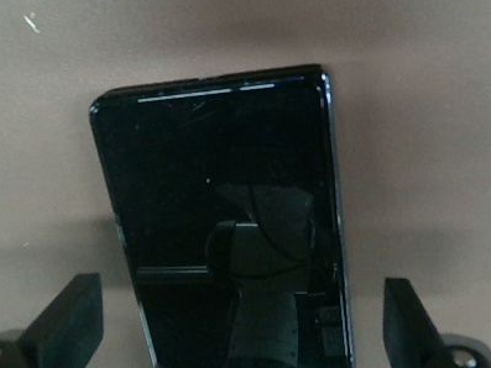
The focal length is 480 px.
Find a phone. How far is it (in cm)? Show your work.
Location: (219, 164)
Edges: (127, 254), (341, 235)
Size in pixels = sqrt((341 - 127)**2 + (254 - 235)**2) = 215 px
Actual size ~ 6.9 cm
Distance = focal length * actual size / size in pixels = 480 * 6.9 / 215 = 15.4 cm
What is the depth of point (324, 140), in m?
0.141
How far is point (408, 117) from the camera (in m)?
0.148
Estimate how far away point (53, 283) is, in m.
0.169
